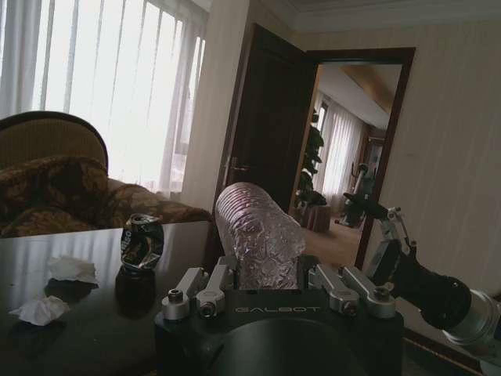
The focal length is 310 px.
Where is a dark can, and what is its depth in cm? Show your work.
Location: (142, 244)
Opposite edges: (120, 242), (163, 242)
Span in the image = 163 - 120 = 43 px
Real span: about 7.4 cm
Depth = focal length * real span / span in the image = 310 * 7.4 / 43 = 53.3 cm
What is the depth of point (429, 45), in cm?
215.0
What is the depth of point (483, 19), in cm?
198.1
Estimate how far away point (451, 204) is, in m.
2.032
